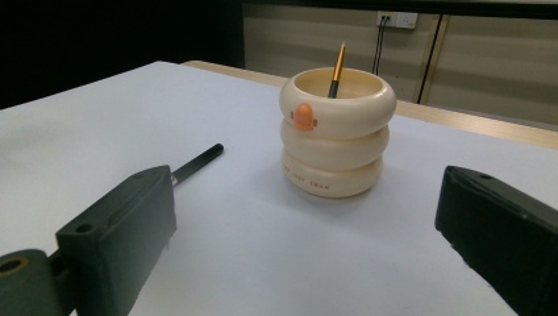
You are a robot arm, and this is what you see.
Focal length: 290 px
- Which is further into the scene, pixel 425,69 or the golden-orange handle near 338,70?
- pixel 425,69
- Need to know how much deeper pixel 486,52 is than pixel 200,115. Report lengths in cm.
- 76.3 centimetres
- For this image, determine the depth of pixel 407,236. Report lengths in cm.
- 23.2 centimetres
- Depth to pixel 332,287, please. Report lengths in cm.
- 19.7 centimetres
